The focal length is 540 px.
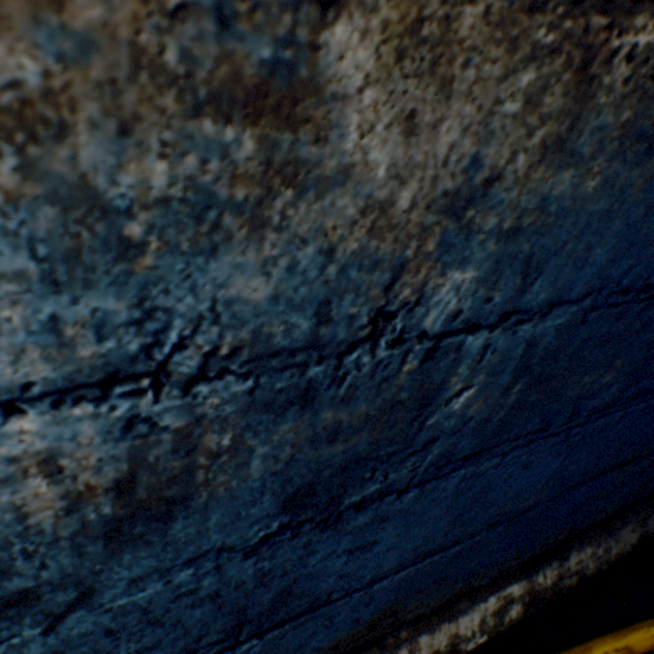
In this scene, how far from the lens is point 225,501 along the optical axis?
61 centimetres

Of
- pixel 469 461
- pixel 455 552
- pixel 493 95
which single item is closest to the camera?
pixel 493 95

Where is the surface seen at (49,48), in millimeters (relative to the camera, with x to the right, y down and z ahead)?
(-138, -138, 265)

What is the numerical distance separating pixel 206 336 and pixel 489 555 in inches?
48.0

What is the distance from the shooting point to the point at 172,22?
0.29 metres

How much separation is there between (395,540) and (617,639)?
1.22 metres

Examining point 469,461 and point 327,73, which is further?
point 469,461

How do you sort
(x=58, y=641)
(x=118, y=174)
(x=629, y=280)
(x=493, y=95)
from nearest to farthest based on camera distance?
1. (x=118, y=174)
2. (x=493, y=95)
3. (x=58, y=641)
4. (x=629, y=280)

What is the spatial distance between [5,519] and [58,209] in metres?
0.29

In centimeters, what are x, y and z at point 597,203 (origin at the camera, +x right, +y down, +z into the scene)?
(30, -14, 60)

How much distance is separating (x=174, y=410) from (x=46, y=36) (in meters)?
0.30

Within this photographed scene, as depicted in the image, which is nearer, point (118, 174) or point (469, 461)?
point (118, 174)

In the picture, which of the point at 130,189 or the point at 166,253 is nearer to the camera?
the point at 130,189

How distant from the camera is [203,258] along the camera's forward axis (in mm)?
388

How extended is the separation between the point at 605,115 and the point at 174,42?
411 mm

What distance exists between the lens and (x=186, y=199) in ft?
1.16

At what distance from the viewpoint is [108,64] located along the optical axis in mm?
282

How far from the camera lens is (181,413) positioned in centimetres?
48

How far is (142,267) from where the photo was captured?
0.37 meters

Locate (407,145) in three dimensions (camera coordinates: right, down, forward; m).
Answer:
(0.06, -0.14, 0.42)

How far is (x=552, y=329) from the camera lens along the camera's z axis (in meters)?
0.74

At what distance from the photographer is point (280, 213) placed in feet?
1.30

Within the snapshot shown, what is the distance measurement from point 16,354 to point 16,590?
301 mm
